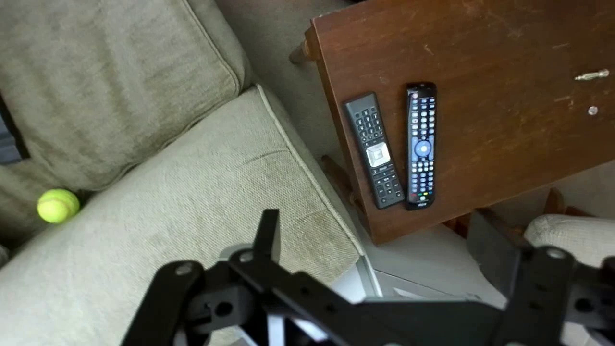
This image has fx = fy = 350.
### The table at pixel (504, 120) is how far from the camera? Give it in cm. Answer in JSON.
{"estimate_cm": 60.0}

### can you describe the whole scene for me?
this looks like a living room seen from above, with a light grey-beige couch on the left and a dark brown table on the right. two remotes lie side by side near the table's edge, and a yellow-green ball sits on the couch. parts of a black gripper show along the bottom.

### I'm trying to tell which is farther from the camera, point (315, 293) or the tennis ball at pixel (58, 206). Answer in JSON.
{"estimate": "tennis ball at pixel (58, 206)"}

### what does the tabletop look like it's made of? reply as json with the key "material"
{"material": "wood"}

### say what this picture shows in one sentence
a view from above of a couch next to a brown table with a few everyday items lying around, and a black gripper at the bottom edge.

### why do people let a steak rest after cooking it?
resting lets the juices settle back into the meat so less runs out when you cut it.

### The table at pixel (504, 120) from the tennis ball at pixel (58, 206), distance? Give it in cm. Answer in JSON.
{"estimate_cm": 80.9}

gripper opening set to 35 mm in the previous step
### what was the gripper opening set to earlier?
35 mm

